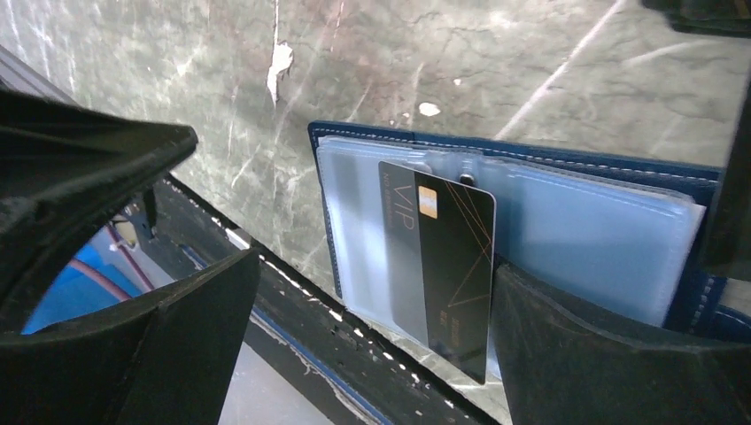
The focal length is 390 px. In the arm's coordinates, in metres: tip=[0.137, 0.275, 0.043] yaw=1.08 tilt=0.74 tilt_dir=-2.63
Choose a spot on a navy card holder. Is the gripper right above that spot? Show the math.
Navy card holder: at (621, 164)
Going straight down, the gripper lands at: (397, 237)
Gap right in the image ~ 0.071 m
Gap up in the image ~ 0.046 m
Image right, in the arm's axes = (cos(yaw), sin(yaw)) = (cos(1.08), sin(1.08)) = (0.471, 0.882)
Image up, in the arm's axes = (-sin(yaw), cos(yaw)) = (-0.882, 0.471)
Move = gap right * image right + gap up * image up = 0.071 * (0.471, 0.882) + 0.046 * (-0.882, 0.471) = (-0.007, 0.084) m
New position = tip + move = (0.137, 0.275) + (-0.007, 0.084) = (0.130, 0.359) m
Length of the move = sqrt((-0.007)**2 + 0.084**2) = 0.084 m
Lined up (within 0.02 m)? 0.084 >= 0.02, so no
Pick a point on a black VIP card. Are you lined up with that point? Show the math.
Black VIP card: at (444, 266)
Going straight down, the gripper lands at: (397, 237)
Gap right in the image ~ 0.024 m
Gap up in the image ~ -0.003 m
Image right, in the arm's axes = (cos(yaw), sin(yaw)) = (cos(1.08), sin(1.08)) = (0.471, 0.882)
Image up, in the arm's axes = (-sin(yaw), cos(yaw)) = (-0.882, 0.471)
Move = gap right * image right + gap up * image up = 0.024 * (0.471, 0.882) + (-0.003) * (-0.882, 0.471) = (0.014, 0.020) m
New position = tip + move = (0.137, 0.275) + (0.014, 0.020) = (0.151, 0.295) m
Length of the move = sqrt(0.014**2 + 0.020**2) = 0.024 m
Lined up (within 0.02 m)? 0.024 >= 0.02, so no
